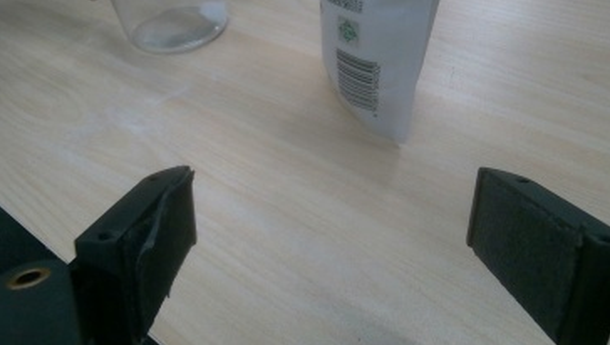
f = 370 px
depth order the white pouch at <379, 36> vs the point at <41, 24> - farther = point at <41, 24>
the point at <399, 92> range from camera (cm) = 17.4
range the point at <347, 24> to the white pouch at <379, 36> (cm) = 1.6
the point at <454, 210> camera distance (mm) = 171
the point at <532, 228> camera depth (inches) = 3.1
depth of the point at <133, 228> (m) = 0.067
